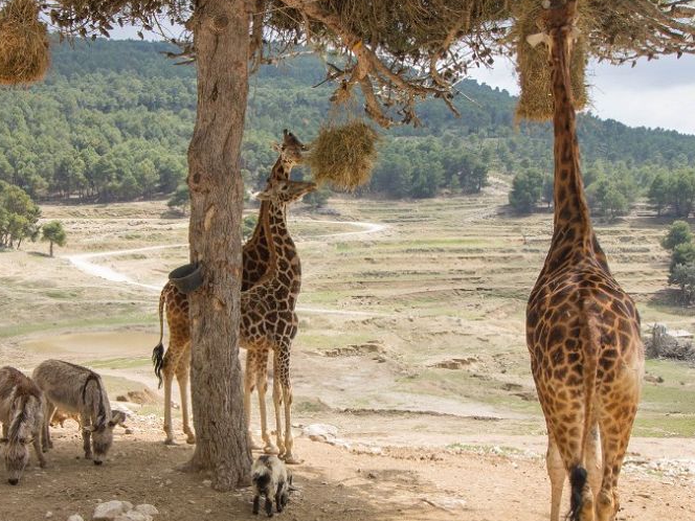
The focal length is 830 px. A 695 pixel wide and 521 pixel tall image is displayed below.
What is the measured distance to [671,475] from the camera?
464 inches

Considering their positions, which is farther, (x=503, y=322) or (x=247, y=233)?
(x=247, y=233)

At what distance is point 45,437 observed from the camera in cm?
938

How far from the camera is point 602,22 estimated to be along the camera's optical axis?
407 inches

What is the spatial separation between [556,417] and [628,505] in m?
4.24

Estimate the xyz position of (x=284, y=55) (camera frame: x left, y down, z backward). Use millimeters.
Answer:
(856, -2699, -11252)

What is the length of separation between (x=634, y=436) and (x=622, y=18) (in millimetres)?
9817

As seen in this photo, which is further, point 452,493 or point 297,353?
point 297,353

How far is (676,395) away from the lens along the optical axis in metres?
29.6

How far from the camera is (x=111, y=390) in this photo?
17937 millimetres

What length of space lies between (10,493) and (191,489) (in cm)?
167

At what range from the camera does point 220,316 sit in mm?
8197

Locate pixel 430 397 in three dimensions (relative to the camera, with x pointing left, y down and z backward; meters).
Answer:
(-2.25, 3.73, -22.68)

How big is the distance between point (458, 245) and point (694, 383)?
138ft

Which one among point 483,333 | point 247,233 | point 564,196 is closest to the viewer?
point 564,196

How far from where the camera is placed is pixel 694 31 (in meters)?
9.88

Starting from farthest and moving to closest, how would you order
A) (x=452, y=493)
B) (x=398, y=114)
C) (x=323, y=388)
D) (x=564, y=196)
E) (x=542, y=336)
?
(x=323, y=388) → (x=398, y=114) → (x=452, y=493) → (x=564, y=196) → (x=542, y=336)

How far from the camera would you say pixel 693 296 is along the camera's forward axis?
69896mm

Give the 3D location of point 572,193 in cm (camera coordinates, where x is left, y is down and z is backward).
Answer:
(-187, -55, -722)

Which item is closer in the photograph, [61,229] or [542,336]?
[542,336]

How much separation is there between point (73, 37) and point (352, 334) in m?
22.7

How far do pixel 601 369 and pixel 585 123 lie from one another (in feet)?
22.8

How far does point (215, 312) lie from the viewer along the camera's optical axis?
820cm
